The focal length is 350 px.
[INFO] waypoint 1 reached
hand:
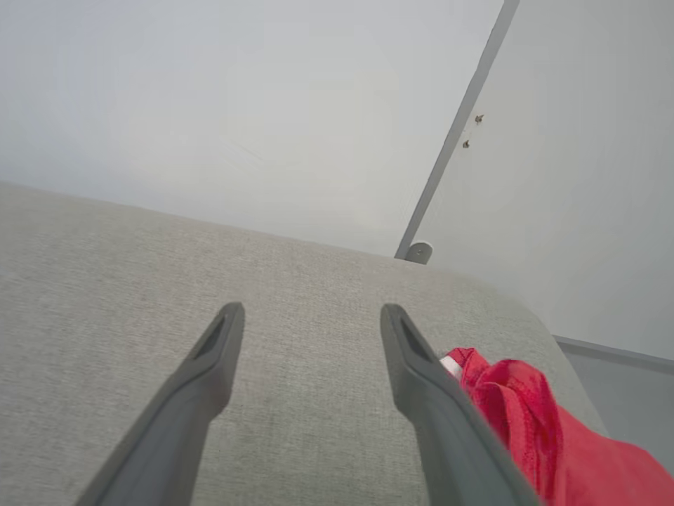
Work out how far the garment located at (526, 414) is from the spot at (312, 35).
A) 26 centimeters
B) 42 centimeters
B
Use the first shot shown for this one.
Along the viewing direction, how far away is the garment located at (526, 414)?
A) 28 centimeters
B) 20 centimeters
B
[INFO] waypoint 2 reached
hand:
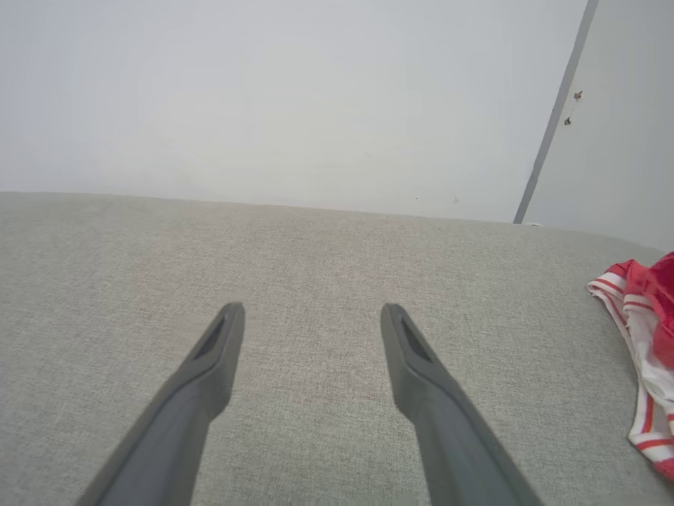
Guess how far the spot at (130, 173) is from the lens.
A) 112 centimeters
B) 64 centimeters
B
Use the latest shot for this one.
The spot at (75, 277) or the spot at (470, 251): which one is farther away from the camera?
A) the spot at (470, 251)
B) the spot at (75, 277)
A
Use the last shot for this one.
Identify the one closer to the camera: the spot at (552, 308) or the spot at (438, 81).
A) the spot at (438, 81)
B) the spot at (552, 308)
B
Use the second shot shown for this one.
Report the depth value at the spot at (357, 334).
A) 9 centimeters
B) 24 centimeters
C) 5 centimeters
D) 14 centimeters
B
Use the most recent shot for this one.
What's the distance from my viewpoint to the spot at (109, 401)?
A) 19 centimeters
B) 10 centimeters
A
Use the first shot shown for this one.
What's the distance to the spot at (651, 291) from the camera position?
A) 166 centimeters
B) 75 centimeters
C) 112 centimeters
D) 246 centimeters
B
